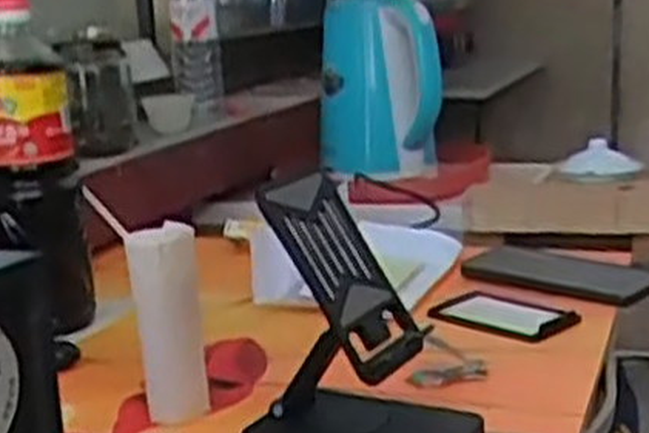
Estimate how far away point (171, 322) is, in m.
0.713
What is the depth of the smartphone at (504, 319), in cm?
91.2
